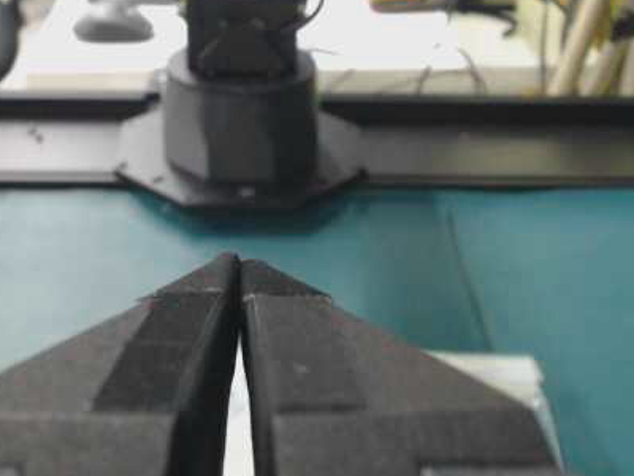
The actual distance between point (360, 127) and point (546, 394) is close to 15 inches.
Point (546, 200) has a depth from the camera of 32 inches.
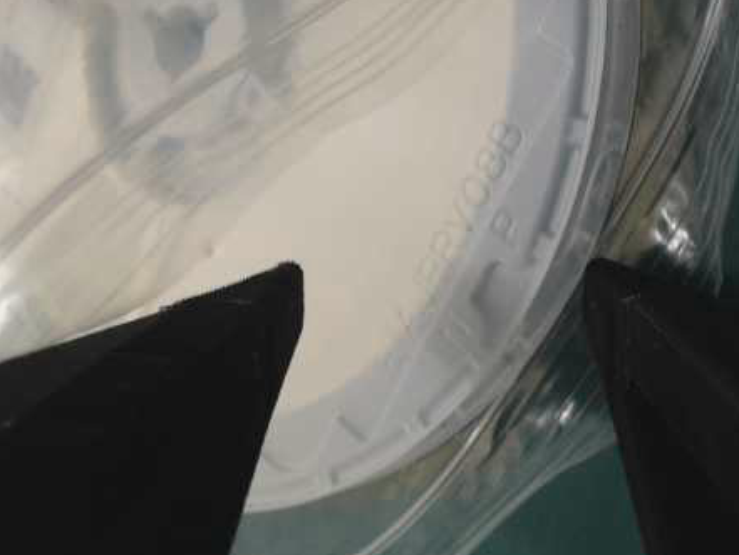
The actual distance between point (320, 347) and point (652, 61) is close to 3 inches.
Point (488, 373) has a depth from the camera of 7 inches.
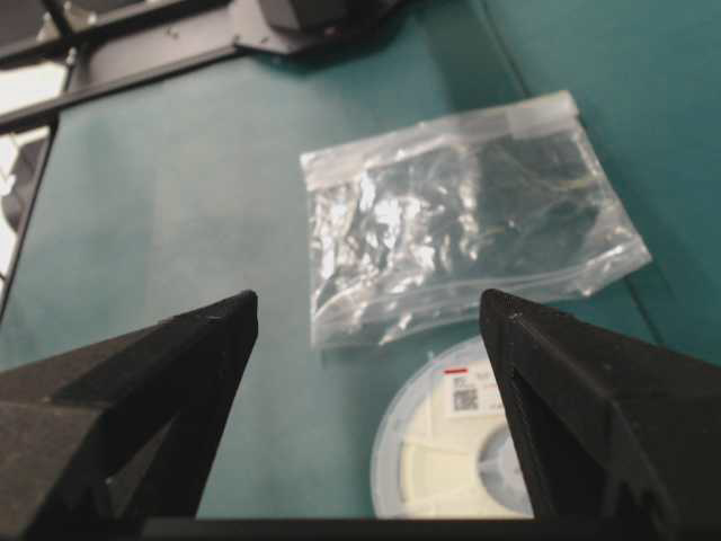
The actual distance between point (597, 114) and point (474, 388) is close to 11 inches.
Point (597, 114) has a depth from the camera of 23 inches.
